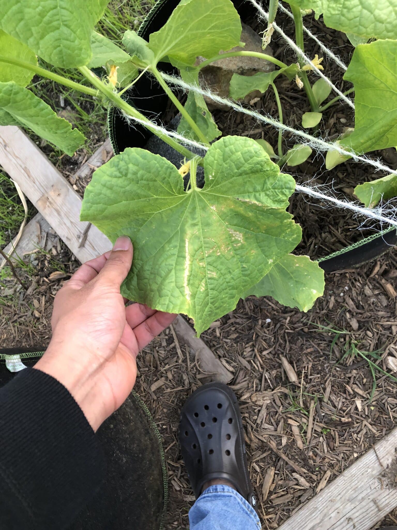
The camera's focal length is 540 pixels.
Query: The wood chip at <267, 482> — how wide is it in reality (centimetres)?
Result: 1.6cm
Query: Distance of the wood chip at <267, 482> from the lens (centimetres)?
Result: 90.8cm
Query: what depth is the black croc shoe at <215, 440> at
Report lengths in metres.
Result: 0.948m
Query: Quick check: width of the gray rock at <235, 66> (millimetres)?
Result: 116mm
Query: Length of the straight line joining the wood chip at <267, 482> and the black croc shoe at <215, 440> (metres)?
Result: 0.112m
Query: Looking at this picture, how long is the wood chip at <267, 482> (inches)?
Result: 2.4in
